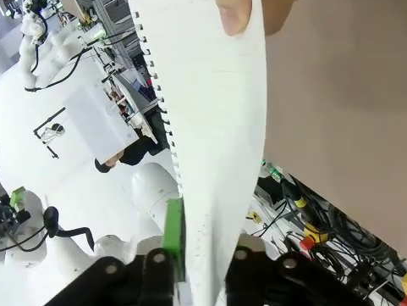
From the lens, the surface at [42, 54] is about two hundred eight centimetres away.
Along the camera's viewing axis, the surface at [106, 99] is two hundred thirty-seven centimetres out.
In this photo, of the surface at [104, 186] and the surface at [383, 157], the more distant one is the surface at [104, 186].
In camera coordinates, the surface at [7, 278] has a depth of two hundred forty-three centimetres.
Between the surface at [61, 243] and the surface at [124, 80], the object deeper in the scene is the surface at [124, 80].
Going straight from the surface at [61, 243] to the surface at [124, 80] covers one hundred eighty-eight centimetres.
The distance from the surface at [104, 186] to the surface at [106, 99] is one hundred centimetres.
